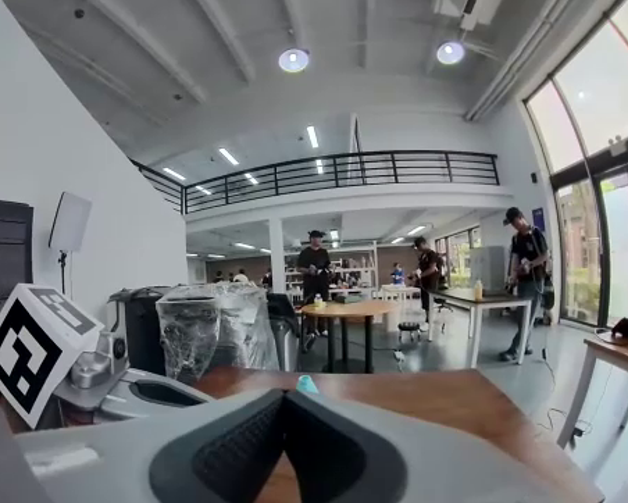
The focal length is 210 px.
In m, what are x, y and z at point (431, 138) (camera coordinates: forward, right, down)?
(4.342, 2.658, -2.595)

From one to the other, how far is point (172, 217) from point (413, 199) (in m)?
4.197

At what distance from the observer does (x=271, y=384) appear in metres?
0.591

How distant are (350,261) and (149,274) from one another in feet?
11.393

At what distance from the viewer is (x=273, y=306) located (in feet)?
6.392

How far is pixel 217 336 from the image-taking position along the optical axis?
0.813 metres

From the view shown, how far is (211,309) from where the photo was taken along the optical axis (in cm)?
86.9

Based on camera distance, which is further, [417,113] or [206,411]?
[417,113]

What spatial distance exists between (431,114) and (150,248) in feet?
20.061

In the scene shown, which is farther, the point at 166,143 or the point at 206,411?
the point at 166,143

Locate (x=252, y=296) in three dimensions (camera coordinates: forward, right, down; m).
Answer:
(1.125, -0.347, 0.251)

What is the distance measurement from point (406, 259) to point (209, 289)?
20.221ft

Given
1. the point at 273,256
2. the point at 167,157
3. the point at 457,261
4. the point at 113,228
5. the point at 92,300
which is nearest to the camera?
the point at 92,300

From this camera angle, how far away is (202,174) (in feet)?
20.676

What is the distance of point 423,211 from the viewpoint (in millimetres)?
4673

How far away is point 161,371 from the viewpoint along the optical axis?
1143 millimetres

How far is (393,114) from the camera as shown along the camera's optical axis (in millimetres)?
4550

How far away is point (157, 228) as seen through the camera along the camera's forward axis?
2.154 meters

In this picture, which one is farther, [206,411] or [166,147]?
[166,147]

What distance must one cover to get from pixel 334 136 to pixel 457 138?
313.2 centimetres

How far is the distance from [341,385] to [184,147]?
250.50 inches

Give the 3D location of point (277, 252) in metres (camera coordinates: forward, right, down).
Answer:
(4.255, -0.748, 0.006)

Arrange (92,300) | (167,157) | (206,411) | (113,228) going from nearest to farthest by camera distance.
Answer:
(206,411) < (92,300) < (113,228) < (167,157)
